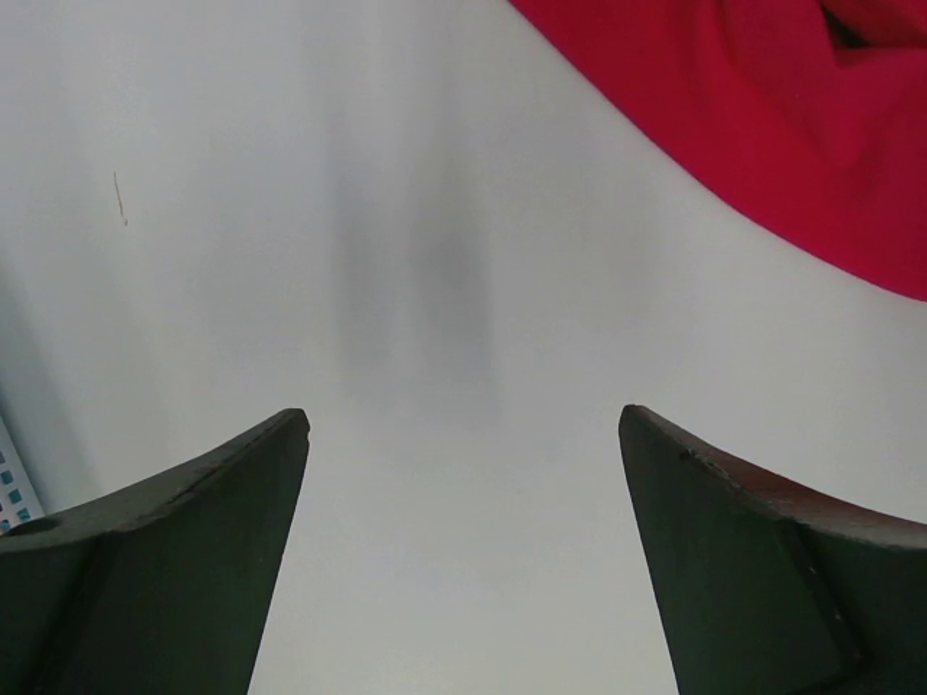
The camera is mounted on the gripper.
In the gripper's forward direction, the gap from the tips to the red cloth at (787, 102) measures 141 mm.
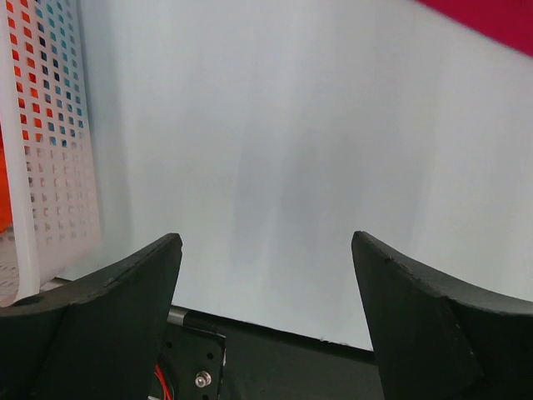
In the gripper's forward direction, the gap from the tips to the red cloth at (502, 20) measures 158 mm.
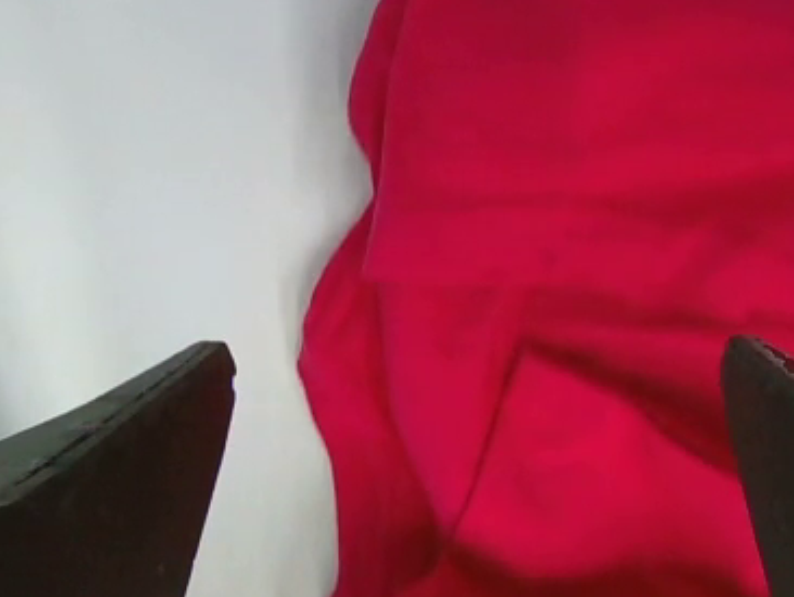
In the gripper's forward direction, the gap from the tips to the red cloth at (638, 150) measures 95 mm.
